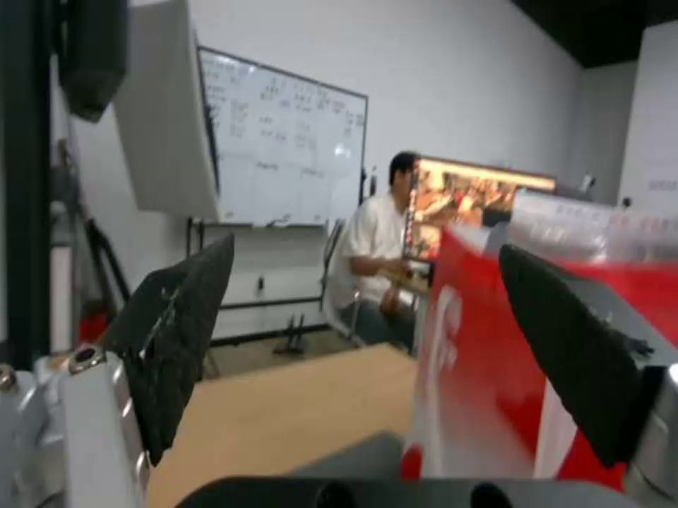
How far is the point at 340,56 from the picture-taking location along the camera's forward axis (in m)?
3.201

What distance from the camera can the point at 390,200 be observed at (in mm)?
2269

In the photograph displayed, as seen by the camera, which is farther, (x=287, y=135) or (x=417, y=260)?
(x=287, y=135)

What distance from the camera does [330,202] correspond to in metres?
3.360

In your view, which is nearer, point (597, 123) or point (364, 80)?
point (364, 80)

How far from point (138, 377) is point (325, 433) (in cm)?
51.8

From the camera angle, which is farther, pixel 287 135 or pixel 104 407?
pixel 287 135

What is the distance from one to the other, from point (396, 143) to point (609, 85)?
3876 millimetres

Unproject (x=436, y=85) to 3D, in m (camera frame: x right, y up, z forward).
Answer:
(1.109, 1.447, 3.893)

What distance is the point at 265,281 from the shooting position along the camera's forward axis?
3.179 metres

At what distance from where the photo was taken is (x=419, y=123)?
3.830 m

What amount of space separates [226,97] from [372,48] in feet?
5.047

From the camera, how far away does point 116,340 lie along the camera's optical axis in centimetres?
8.1

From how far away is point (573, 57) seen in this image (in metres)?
5.416

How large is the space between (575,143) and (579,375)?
21.973 feet

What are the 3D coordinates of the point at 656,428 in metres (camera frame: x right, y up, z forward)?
(0.063, -0.026, 0.068)

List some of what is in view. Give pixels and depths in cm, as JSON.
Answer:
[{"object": "bag", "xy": [481, 353], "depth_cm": 28.3}]

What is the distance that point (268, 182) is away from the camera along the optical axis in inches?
116.10
